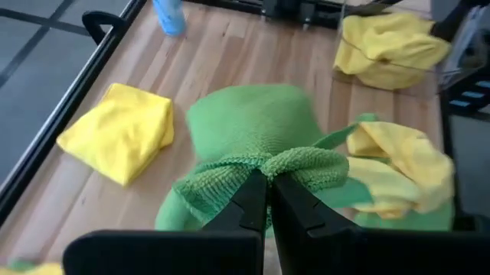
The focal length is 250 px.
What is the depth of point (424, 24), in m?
0.52
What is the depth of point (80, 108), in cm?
50.0
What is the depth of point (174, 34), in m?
0.59
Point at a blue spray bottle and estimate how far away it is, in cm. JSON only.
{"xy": [171, 16], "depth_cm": 54.5}
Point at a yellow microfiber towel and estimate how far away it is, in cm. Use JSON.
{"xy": [116, 137], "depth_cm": 42.9}
